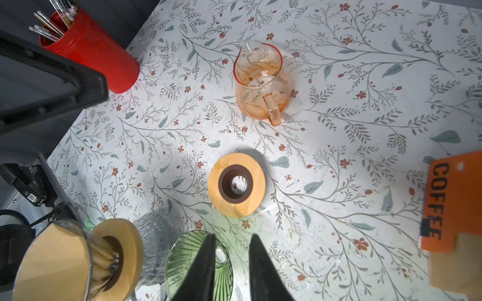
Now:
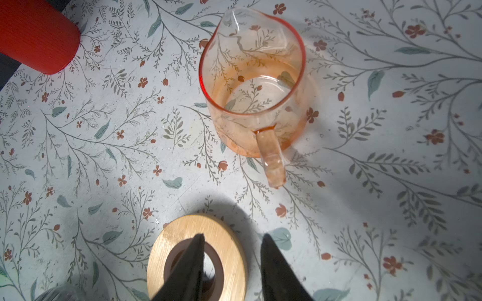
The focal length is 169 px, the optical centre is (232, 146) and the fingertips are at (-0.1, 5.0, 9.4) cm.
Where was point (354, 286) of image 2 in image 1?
[325, 178]
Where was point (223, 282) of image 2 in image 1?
[252, 184]
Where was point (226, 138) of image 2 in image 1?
[245, 112]
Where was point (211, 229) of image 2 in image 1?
[243, 158]
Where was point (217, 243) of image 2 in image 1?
[247, 164]
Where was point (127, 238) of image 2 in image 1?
[189, 181]
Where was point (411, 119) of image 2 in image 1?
[348, 87]
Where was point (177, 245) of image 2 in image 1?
[224, 170]
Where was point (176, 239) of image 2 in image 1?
[223, 167]
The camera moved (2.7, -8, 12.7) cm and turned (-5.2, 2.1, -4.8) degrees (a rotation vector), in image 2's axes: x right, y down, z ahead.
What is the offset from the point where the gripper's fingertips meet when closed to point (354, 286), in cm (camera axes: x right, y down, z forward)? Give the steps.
In image 1: (325, 178)
Lens distortion: small
Without the rotation = (325, 178) rotated by (5.2, -2.1, 4.8) degrees = (314, 169)
Shift in y = 169 - 286 = -117 px
Pixels from centre = 169 - 146 = 23 px
Depth = (focal length * move down - pixels from centre * move ahead) / shift = (169 * (-8) - 23 * 12.7) / (-117) = (-1352 - 292.1) / (-117) = -1644.1 / (-117) = 14.1 cm
Right of the camera ~ 10.2 cm
Down from the camera ~ 11.0 cm
From the fingertips = (right, down, depth) - fingertips = (10.2, 11.0, 14.1) - (-0.1, 5.0, 9.4) = (10.3, 6.0, 4.7) cm
Between the fingers? no
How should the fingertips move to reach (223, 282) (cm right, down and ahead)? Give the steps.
In image 1: (252, 184)
Lens distortion: small
Without the rotation = (252, 184) rotated by (5.2, -2.1, 4.8) degrees = (243, 169)
Shift in y = 169 - 282 = -113 px
Pixels from centre = 169 - 146 = 23 px
Depth = (focal length * move down - pixels from centre * move ahead) / shift = (169 * (-8) - 23 * 12.7) / (-113) = (-1352 - 292.1) / (-113) = -1644.1 / (-113) = 14.5 cm
Right of the camera ~ -0.8 cm
Down from the camera ~ 10.9 cm
From the fingertips = (right, down, depth) - fingertips = (-0.8, 10.9, 14.5) - (-0.1, 5.0, 9.4) = (-0.7, 5.9, 5.1) cm
Between the fingers? no
